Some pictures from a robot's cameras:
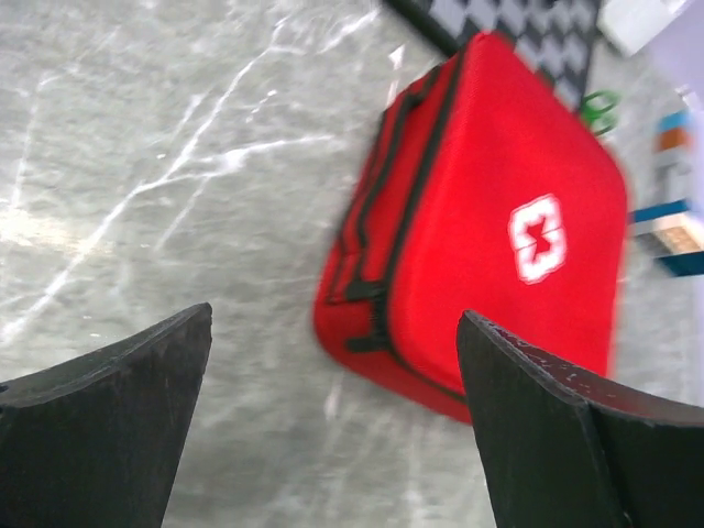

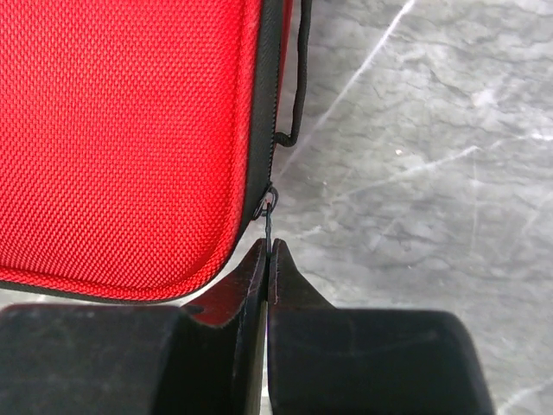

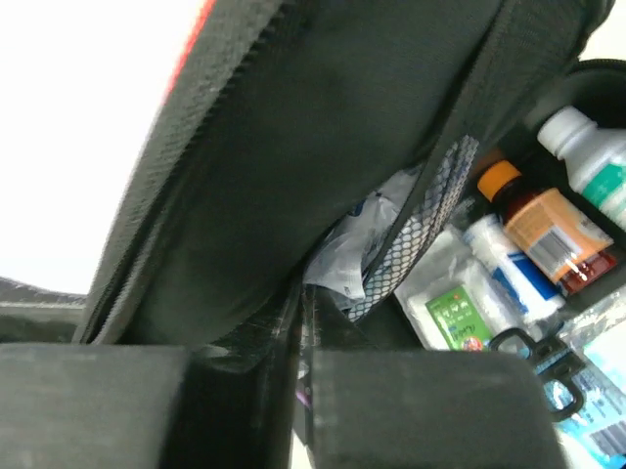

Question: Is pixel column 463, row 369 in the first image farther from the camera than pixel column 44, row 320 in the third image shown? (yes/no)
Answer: Yes.

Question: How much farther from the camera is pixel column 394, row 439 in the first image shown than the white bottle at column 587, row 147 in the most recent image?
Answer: 0.093 meters.

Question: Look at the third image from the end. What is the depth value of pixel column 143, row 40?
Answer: 0.270 meters.

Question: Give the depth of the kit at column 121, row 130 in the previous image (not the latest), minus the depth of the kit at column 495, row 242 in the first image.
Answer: -0.142 meters.

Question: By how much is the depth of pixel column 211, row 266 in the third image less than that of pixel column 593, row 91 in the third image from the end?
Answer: 0.475 meters.

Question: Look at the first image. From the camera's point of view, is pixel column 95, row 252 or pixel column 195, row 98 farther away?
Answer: Pixel column 195, row 98.

